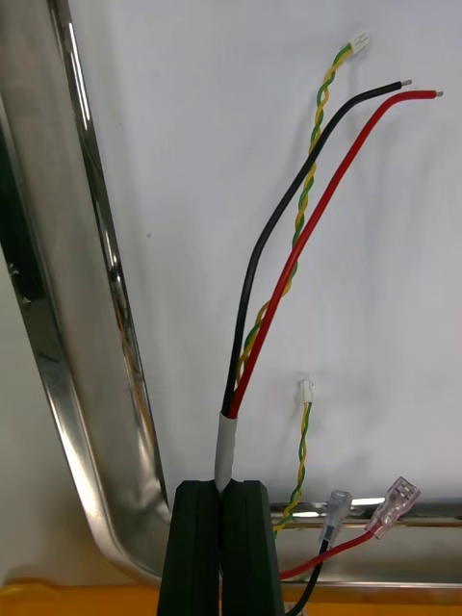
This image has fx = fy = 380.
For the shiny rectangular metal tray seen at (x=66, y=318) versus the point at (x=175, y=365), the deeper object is the point at (x=175, y=365).
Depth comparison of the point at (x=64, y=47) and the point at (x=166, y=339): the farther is the point at (x=166, y=339).
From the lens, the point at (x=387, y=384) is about 149 millimeters away.
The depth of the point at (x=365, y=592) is 151 millimeters.
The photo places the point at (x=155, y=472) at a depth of 170 millimeters.
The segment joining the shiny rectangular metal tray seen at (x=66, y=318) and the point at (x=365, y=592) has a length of 157 millimeters.
